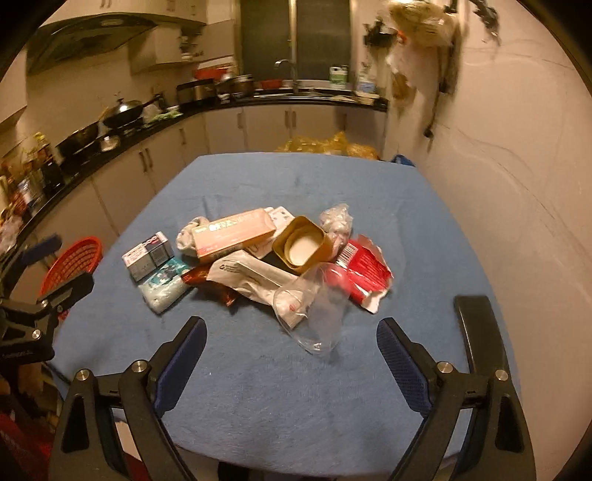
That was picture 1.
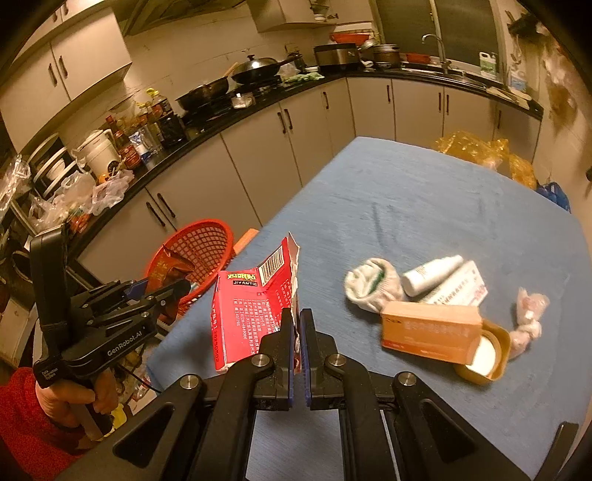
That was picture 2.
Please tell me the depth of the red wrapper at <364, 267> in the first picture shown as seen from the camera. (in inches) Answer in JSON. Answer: {"value_in": 11.8}
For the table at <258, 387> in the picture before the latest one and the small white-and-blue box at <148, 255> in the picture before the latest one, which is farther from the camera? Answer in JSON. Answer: {"value": "small white-and-blue box"}
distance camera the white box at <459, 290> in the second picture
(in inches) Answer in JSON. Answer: {"value_in": 8.2}
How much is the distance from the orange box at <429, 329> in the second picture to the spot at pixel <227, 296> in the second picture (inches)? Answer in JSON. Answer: {"value_in": 7.1}
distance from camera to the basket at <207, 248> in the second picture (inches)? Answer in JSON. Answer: {"value_in": 19.4}
